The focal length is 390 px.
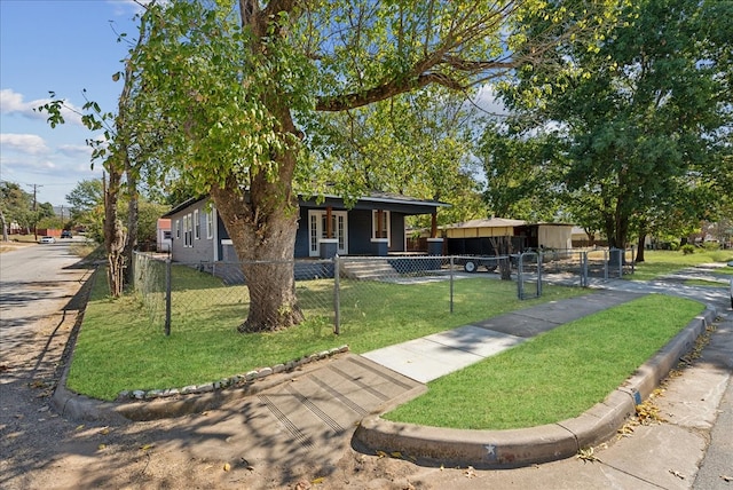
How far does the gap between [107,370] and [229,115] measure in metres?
3.44

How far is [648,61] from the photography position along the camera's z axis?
1639 cm

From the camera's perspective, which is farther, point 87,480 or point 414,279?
point 414,279

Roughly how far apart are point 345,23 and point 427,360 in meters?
6.72

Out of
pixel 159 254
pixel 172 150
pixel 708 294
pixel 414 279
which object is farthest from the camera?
pixel 159 254

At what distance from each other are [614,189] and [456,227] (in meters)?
8.02

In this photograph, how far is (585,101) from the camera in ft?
56.6

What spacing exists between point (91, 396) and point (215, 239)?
11375mm

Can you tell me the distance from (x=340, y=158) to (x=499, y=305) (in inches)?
190

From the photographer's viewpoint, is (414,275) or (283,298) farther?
(414,275)

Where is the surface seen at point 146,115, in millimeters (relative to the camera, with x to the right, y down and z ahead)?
(-3021, -1781, 5402)

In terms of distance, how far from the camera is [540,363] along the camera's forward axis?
4793 mm

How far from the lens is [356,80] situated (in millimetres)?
7836

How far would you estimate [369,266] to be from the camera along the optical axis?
15.7 meters

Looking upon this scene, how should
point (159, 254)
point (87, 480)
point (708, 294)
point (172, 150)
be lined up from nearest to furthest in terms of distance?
point (87, 480) < point (172, 150) < point (708, 294) < point (159, 254)

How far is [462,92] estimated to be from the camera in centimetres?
791

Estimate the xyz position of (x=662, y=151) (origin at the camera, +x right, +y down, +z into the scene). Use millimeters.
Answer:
(10430, -3288, 13891)

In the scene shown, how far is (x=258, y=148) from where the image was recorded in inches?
171

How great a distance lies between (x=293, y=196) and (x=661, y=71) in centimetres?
1589

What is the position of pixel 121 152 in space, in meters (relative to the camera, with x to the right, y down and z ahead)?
(-3.12, -1.18, 5.03)

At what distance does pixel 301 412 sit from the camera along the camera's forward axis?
383 cm

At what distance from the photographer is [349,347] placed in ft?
18.4

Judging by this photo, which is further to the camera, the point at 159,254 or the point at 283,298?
the point at 159,254
